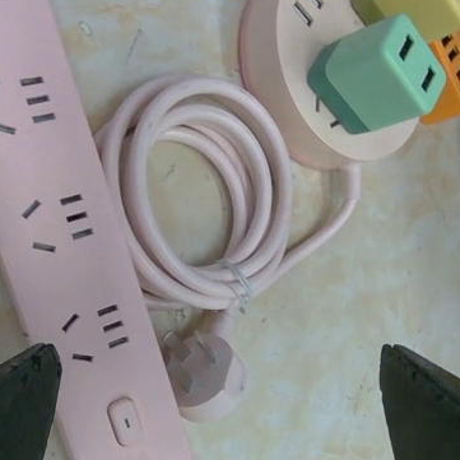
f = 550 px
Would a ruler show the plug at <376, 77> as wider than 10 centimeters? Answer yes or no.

No.

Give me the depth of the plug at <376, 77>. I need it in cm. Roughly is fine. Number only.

23

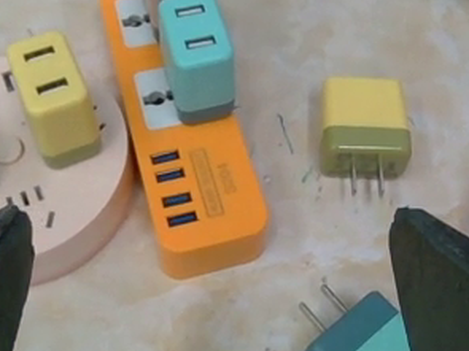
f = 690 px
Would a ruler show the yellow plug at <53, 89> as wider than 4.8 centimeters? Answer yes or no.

No.

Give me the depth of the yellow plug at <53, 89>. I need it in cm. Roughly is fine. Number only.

27

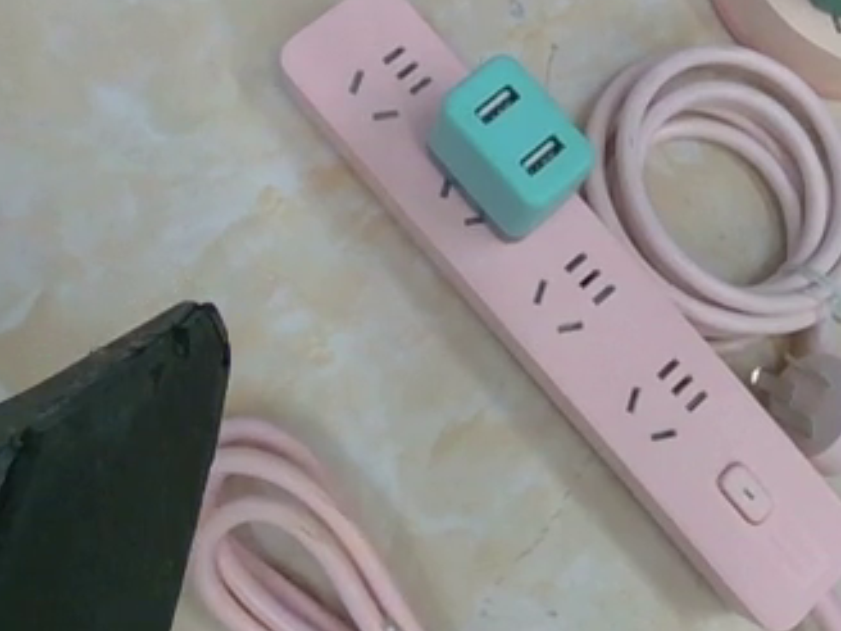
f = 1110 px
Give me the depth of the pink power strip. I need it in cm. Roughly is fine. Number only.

33

